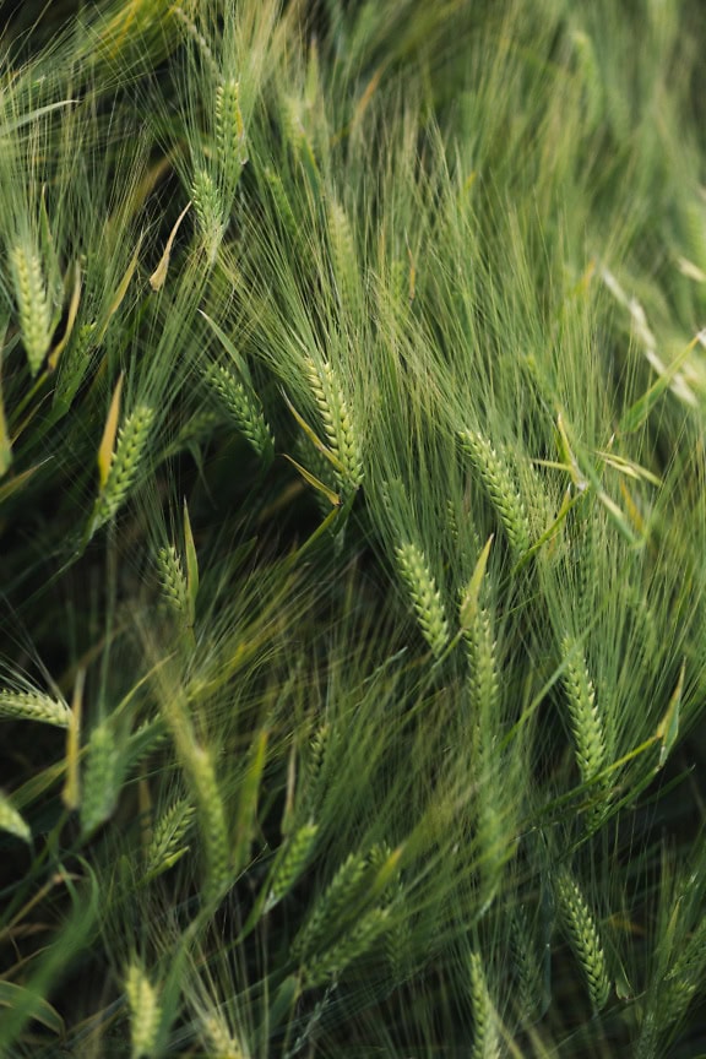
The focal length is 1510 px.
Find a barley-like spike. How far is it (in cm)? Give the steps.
Pixel: (584, 715)
Edges: (569, 636), (601, 815)
Apparent span = √((601 − 569)² + (815 − 636)²) = 182 px
Physical span ≈ 8.5 cm
Distance = focal length × physical span / apparent span = 1510 × 8.5 / 182 = 70.5 cm
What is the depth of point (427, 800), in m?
0.712
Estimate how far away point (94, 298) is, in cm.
72.7
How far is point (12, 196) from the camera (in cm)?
69.6
